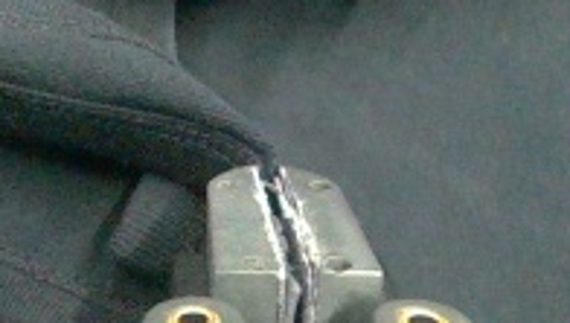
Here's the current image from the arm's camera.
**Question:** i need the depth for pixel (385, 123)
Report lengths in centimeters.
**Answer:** 19 cm

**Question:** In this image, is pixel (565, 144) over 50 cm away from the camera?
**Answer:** No

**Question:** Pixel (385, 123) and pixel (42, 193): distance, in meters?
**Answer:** 0.11 m

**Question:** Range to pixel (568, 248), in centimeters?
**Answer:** 19 cm

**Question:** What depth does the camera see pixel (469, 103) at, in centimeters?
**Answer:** 21 cm

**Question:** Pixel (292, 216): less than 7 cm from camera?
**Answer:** No

